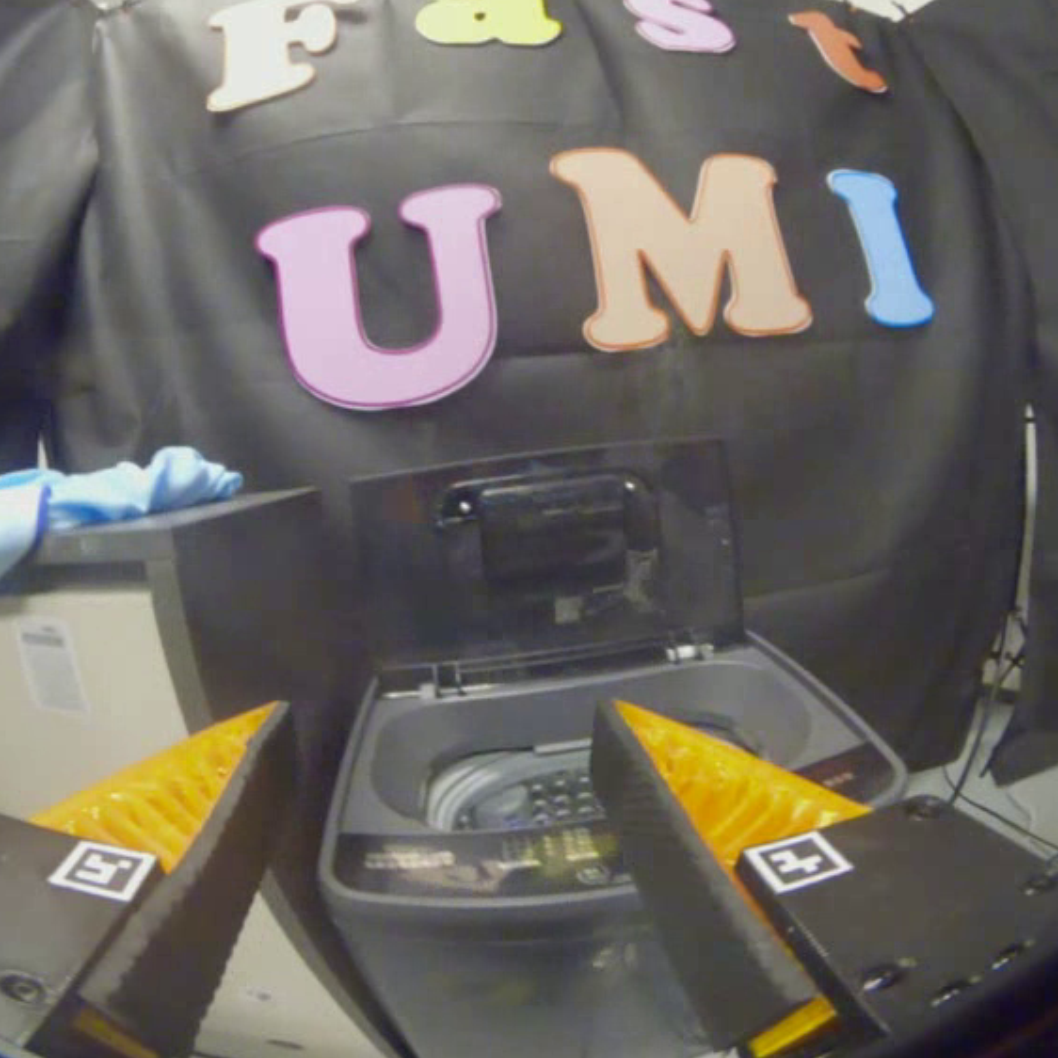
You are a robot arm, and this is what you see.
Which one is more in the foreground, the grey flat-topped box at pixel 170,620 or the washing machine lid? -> The grey flat-topped box.
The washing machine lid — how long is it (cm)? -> 34.2 cm.
